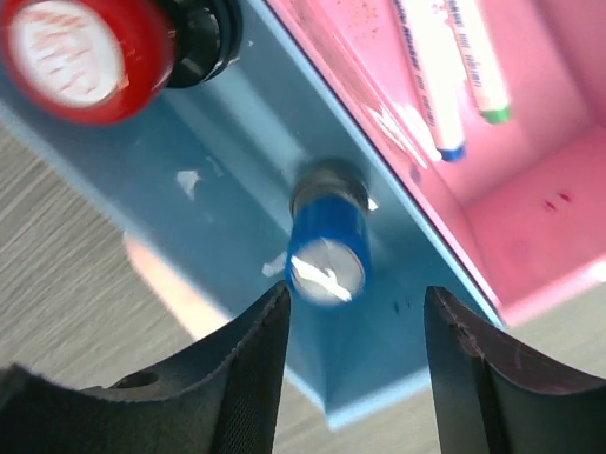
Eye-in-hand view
1. Straight-line distance, gripper fingertips to the pink tray seen at x=583, y=184? Reply in plain English.
About 3.7in from the pink tray seen at x=583, y=184.
2. How far is the black red-topped stamp seen at x=82, y=37 beyond where the jaws currently end, along the gripper axis? Reply in plain English.
Around 0.7in forward.
3. Relative to my fingertips, how far to the side is the black red-topped stamp seen at x=82, y=37? Reply in plain English.
Probably 2.4in to the left.
